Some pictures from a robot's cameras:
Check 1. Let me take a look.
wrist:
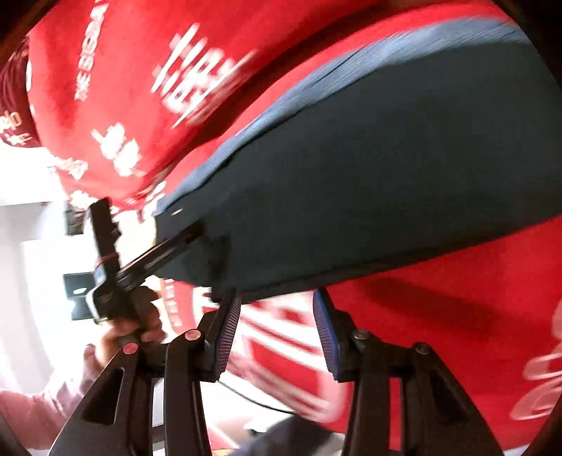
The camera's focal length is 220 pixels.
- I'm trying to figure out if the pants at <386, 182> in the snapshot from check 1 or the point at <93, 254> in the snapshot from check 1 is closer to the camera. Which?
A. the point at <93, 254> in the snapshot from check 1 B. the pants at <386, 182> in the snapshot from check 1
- B. the pants at <386, 182> in the snapshot from check 1
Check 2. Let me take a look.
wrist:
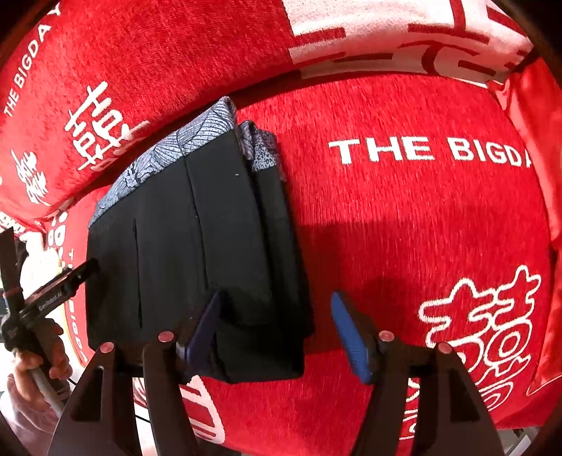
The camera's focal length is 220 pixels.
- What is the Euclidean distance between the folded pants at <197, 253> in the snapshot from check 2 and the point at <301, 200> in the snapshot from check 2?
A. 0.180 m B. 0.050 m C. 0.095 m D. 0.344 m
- C. 0.095 m
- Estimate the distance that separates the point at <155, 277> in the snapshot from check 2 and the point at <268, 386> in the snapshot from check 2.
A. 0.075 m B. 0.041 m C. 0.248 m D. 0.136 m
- D. 0.136 m
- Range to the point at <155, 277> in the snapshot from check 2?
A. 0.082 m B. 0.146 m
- B. 0.146 m
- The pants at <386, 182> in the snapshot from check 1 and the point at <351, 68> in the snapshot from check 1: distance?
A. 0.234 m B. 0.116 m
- B. 0.116 m
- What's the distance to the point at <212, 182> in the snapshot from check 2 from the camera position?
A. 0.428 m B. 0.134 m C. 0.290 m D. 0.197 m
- B. 0.134 m
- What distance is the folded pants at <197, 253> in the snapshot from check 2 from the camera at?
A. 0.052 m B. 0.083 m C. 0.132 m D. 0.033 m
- C. 0.132 m
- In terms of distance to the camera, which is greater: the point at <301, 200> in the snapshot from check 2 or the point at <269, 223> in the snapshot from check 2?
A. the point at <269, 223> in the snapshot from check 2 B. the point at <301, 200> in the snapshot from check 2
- B. the point at <301, 200> in the snapshot from check 2
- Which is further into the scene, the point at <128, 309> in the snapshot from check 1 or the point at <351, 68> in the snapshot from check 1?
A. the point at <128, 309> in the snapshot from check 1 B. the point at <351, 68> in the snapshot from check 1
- A. the point at <128, 309> in the snapshot from check 1
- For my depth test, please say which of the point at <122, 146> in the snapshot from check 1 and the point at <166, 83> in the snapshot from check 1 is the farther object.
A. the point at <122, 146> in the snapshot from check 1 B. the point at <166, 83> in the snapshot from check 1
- A. the point at <122, 146> in the snapshot from check 1
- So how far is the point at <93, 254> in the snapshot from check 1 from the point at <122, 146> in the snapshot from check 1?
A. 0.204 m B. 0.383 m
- B. 0.383 m
